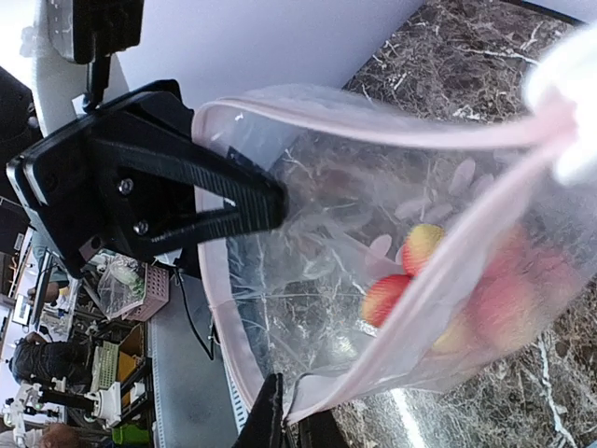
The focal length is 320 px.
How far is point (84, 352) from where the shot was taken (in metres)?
2.410

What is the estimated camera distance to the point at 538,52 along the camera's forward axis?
0.307m

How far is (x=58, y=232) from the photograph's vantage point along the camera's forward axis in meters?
0.108

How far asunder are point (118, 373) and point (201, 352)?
100.2 centimetres

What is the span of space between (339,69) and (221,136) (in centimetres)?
62.4

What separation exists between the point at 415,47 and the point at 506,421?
590mm

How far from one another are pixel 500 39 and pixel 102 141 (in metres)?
0.536

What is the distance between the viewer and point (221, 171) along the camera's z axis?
105 mm

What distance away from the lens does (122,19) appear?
9.2cm

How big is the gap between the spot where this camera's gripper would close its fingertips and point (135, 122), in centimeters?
11.1

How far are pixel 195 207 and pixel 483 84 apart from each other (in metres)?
0.440

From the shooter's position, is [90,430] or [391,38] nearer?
[391,38]

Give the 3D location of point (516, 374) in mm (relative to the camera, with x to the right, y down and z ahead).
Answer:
(222, 147, 235)

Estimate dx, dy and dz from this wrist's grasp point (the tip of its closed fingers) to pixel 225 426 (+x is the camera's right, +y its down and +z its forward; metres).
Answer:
(-0.121, 0.324, 0.415)

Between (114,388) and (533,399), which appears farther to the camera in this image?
(114,388)

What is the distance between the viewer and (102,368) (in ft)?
4.103

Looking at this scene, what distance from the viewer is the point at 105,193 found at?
11.6cm

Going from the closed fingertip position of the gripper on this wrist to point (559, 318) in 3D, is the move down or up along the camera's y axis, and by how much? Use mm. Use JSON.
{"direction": "down", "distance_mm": 38}

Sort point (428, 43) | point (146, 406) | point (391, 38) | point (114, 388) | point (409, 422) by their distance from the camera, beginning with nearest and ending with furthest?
point (409, 422) < point (428, 43) < point (391, 38) < point (146, 406) < point (114, 388)

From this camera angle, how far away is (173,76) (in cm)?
56.2

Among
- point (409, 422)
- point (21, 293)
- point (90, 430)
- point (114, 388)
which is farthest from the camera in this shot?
point (21, 293)

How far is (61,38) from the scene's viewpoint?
3.24 inches

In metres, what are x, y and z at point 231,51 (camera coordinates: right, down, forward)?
(-0.115, -0.341, 0.562)

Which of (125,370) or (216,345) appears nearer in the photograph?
(216,345)

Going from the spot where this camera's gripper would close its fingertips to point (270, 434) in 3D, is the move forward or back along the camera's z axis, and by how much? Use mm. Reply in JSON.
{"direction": "back", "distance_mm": 33}

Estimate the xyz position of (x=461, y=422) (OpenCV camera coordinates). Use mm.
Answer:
(178, 205, 255)

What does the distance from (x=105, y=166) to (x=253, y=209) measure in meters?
0.061
